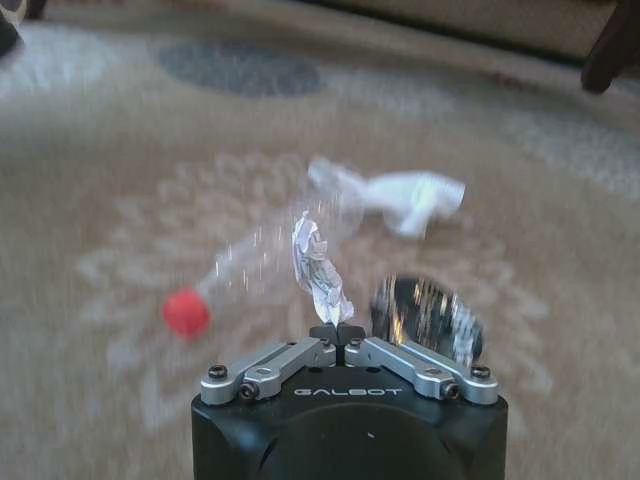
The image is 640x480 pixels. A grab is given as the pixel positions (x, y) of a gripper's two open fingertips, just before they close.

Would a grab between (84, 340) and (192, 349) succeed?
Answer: No

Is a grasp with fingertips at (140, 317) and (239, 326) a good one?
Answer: Yes

